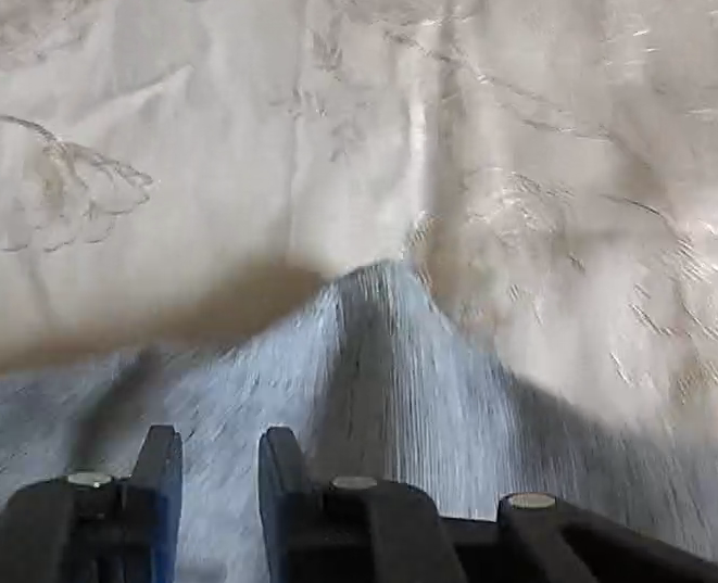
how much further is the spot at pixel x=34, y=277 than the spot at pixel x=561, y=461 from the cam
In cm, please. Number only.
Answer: 3.1
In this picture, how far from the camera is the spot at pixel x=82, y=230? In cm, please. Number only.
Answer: 22.3
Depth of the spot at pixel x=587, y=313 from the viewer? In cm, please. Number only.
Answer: 21.2
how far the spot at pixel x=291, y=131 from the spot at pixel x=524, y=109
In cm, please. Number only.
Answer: 7.3
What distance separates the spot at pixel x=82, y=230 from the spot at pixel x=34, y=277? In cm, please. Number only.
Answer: 2.0
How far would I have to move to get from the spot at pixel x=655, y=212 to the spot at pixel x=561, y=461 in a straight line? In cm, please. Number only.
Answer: 8.4
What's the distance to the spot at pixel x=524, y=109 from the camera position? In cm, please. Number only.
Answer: 24.3
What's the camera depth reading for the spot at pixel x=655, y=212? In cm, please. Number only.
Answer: 22.5
